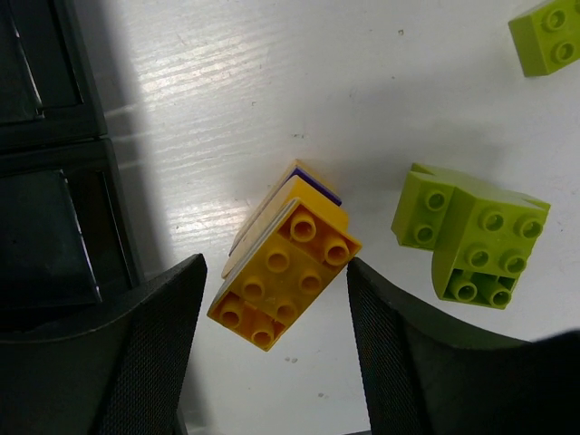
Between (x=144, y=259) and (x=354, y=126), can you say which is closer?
(x=354, y=126)

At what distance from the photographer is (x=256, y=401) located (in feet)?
0.900

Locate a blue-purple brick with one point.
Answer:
[319,188]

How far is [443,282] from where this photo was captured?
15.1 centimetres

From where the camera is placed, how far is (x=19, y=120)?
15.8 cm

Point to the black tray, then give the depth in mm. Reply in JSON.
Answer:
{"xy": [53, 227], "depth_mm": 223}

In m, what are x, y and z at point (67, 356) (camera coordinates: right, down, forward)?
(-0.038, 0.024, 0.061)

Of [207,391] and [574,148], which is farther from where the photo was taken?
[207,391]

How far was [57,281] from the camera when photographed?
0.777ft

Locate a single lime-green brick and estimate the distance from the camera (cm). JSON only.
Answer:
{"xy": [546, 34], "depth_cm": 17.0}

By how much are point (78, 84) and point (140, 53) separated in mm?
40

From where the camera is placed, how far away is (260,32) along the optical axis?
18.7 cm

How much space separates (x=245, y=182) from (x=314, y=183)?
0.164 ft

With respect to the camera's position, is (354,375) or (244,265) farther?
(354,375)

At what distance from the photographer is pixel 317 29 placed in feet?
0.611

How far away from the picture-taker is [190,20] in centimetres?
18.6

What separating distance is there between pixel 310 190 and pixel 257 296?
50mm

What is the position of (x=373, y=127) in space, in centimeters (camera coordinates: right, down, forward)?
(4.9, -5.3, 20.3)

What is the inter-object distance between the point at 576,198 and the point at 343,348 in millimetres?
179

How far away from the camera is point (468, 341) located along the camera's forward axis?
0.065 meters
